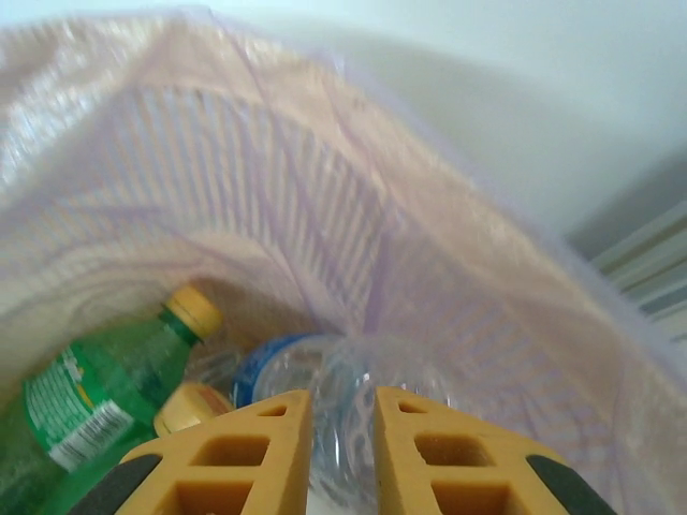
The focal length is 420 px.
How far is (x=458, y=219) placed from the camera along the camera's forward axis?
11.1cm

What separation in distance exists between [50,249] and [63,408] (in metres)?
0.074

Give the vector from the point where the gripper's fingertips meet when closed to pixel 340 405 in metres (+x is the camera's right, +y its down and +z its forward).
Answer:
(-0.001, 0.018, 0.053)

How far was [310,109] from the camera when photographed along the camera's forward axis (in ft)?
0.400

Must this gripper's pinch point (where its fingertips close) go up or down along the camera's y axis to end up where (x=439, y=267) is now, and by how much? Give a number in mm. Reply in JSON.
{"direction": "up", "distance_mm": 30}

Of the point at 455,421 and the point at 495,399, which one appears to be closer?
the point at 455,421

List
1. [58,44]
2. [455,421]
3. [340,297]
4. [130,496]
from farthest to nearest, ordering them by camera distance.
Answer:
[340,297] > [58,44] > [455,421] > [130,496]

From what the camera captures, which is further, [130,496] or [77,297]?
[77,297]

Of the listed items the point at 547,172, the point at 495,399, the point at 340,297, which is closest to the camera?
the point at 495,399

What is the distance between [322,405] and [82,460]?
0.371ft

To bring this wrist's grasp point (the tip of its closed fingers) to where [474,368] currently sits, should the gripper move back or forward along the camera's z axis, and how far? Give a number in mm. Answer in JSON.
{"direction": "forward", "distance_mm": 47}

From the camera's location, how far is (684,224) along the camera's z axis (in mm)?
304

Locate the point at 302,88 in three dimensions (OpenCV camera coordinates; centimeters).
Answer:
(-1.1, -4.7, 11.9)

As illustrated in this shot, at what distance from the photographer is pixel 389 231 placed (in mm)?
133

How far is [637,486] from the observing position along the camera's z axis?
4.02 inches

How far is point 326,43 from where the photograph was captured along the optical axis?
0.297 metres

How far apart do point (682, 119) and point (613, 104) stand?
0.048 m

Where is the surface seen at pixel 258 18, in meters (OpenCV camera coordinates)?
(-0.057, -0.163, 0.289)

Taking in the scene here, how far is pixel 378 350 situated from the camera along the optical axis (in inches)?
6.06

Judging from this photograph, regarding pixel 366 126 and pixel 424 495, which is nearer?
pixel 424 495

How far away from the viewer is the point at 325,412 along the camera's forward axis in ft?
0.476

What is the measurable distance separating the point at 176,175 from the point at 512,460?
0.141 metres

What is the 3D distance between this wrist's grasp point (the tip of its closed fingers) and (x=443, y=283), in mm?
53

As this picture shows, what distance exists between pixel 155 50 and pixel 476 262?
0.107 meters

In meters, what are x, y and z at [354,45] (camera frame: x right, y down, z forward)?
(0.010, -0.146, 0.294)

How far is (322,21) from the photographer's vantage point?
0.928 feet

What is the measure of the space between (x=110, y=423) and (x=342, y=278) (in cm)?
12.2
